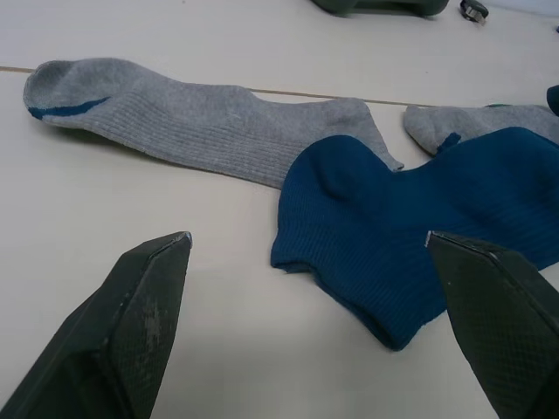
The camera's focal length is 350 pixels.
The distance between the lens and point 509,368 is 2.6 in.
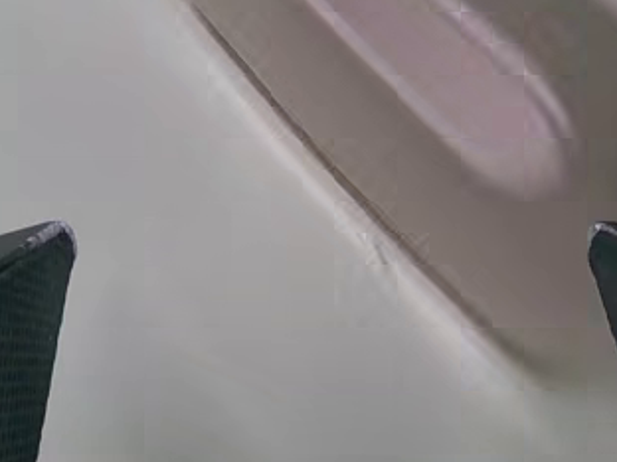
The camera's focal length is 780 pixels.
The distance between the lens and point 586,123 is 3.9 in.
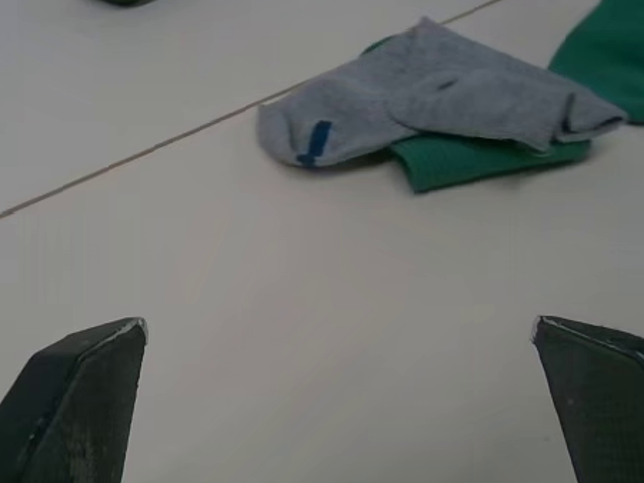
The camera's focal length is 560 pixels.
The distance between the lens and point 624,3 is 12.6 in.
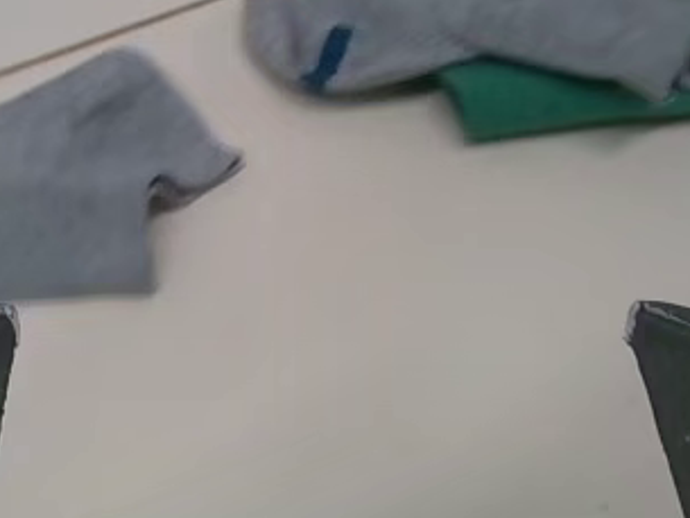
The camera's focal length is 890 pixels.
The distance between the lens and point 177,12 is 12.9 in.
